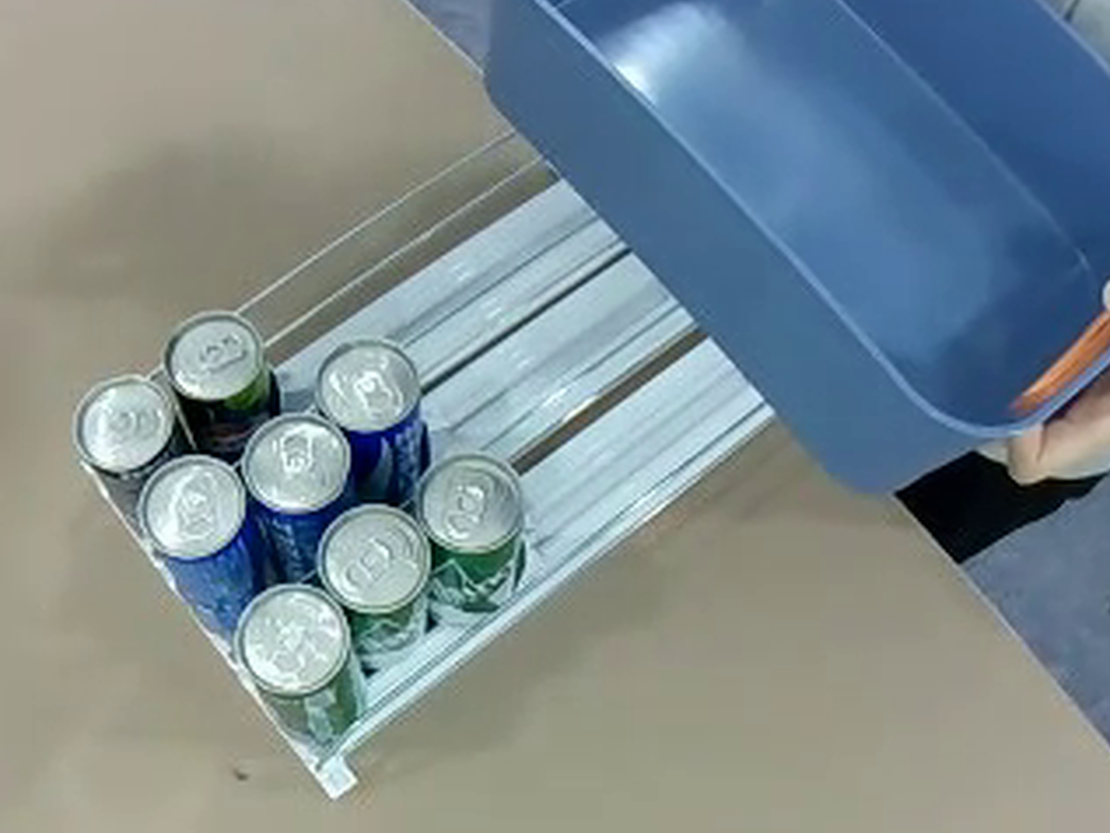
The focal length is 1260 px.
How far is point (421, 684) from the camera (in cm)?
69.7
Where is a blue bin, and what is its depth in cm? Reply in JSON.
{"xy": [852, 141], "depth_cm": 54.0}
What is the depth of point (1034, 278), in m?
0.523
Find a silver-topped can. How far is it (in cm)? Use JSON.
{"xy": [376, 547], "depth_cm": 57.8}
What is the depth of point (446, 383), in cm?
75.5
